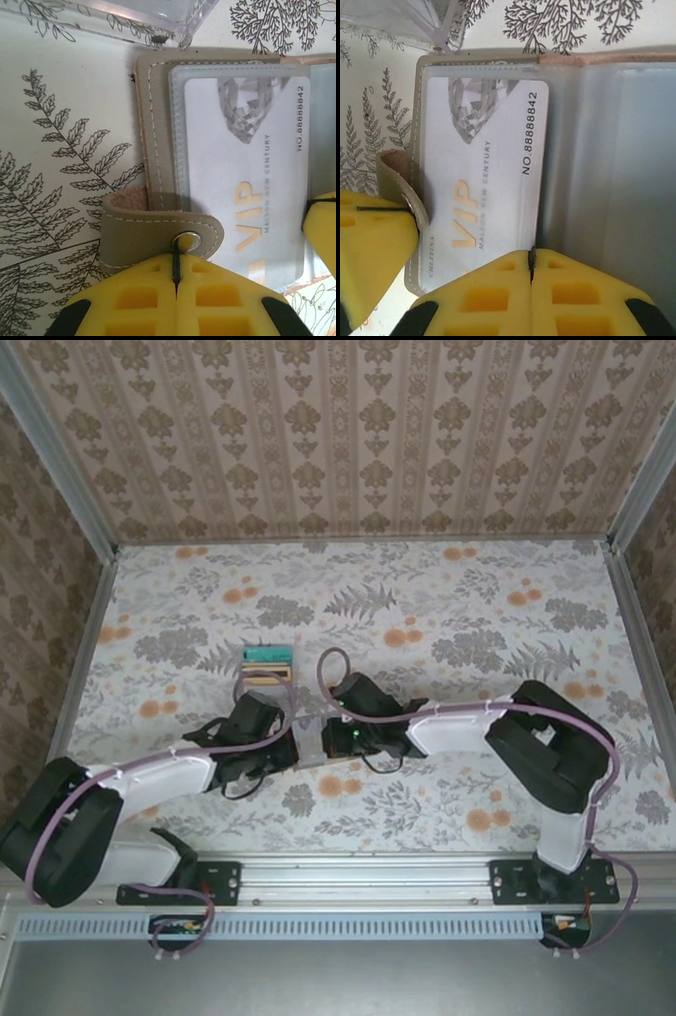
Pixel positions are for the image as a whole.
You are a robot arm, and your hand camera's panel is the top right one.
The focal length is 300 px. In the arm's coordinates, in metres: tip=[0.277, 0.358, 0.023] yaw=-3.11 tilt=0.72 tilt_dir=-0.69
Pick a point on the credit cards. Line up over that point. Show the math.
Credit cards: pixel (486, 174)
Spot straight below the gripper: (541, 258)
Error right in the picture ≈ -0.016 m
Error up in the picture ≈ 0.028 m
Picture right, in the arm's axes = (cos(yaw), sin(yaw)) = (cos(-3.11), sin(-3.11)) = (-1.000, -0.032)
Picture up, in the arm's axes = (-sin(yaw), cos(yaw)) = (0.032, -1.000)
Move = error right × picture right + error up × picture up = -0.016 × (-1.000, -0.032) + 0.028 × (0.032, -1.000) = (0.017, -0.027) m
New position = tip + move = (0.277, 0.358) + (0.017, -0.027) = (0.294, 0.331) m
Distance to move = √(0.017² + (-0.027)²) = 0.032 m
Lined up to begin with (within 0.02 m)? 0.032 ≥ 0.02, so no
